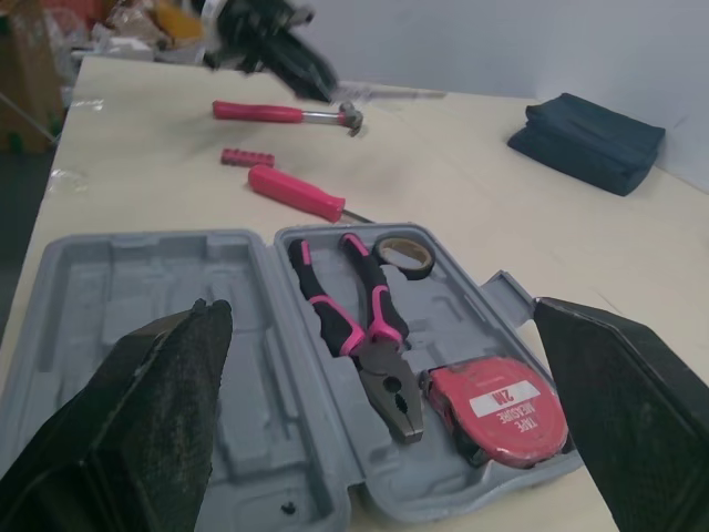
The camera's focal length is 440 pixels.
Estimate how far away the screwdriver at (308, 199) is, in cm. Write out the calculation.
Actual size ≈ 2.2 cm
Endpoints: (304, 210), (314, 186)
Apparent size = √((314 - 304)² + (210 - 186)²) = 26 px
Depth = focal length × actual size / apparent size = 440 × 2.2 / 26 = 37.2 cm
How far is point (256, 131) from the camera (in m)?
0.463
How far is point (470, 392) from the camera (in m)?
0.212
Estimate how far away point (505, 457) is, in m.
0.189
